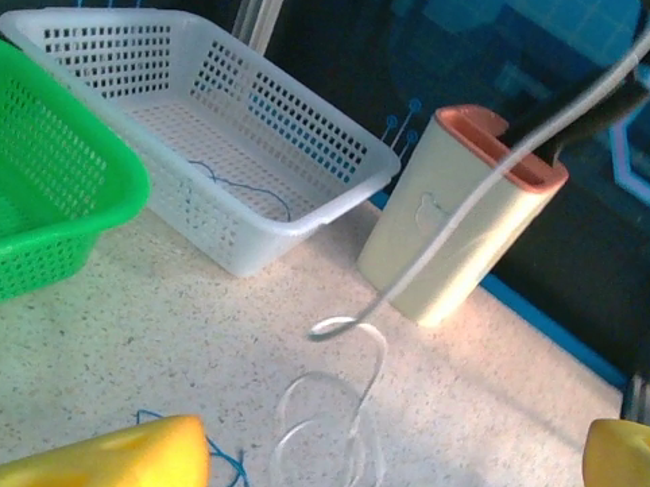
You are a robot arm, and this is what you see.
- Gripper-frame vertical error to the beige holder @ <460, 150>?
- 6.3 cm down.
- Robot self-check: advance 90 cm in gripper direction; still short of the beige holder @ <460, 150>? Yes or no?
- No.
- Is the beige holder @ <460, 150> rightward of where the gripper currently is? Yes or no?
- Yes.
